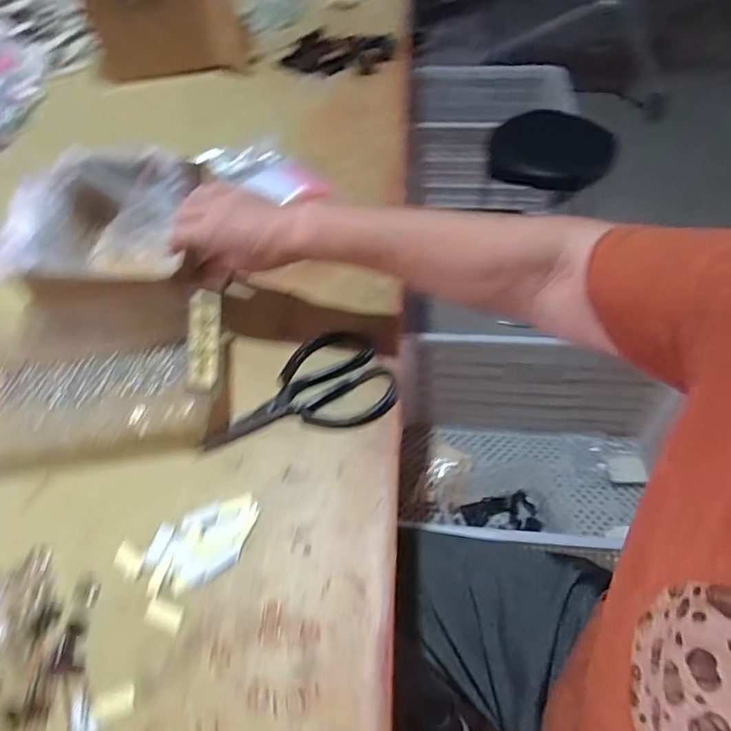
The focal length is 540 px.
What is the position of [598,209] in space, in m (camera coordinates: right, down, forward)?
(0.778, -0.521, 1.803)

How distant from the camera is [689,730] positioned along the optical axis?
27.3 centimetres

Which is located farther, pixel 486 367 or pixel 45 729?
pixel 486 367

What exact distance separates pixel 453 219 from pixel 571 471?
94.4 centimetres

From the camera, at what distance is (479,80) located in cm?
195.7

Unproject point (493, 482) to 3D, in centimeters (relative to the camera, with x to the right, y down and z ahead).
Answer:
(28.0, 25.8, 118.5)

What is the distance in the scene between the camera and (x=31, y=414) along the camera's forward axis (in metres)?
0.510

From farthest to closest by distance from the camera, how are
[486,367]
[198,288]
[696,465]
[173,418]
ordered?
[486,367] > [198,288] > [173,418] > [696,465]

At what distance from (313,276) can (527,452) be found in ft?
2.789

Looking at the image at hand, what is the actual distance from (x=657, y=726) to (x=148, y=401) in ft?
1.377

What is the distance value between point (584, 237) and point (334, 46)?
2.721 ft

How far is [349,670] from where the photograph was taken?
356 mm

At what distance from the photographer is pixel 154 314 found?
531mm

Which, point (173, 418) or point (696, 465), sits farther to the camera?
point (173, 418)

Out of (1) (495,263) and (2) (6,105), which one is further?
(2) (6,105)

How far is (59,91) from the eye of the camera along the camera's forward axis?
96.4 centimetres

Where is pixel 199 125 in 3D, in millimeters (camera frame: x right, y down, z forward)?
(-308, -446, 1003)

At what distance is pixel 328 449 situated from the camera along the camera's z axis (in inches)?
18.08

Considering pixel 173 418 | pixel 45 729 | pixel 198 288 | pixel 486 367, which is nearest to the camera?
pixel 45 729

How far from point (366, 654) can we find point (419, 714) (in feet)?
1.997

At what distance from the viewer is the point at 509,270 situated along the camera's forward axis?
413 millimetres

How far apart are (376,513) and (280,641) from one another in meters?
0.113

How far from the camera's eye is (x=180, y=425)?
470 millimetres
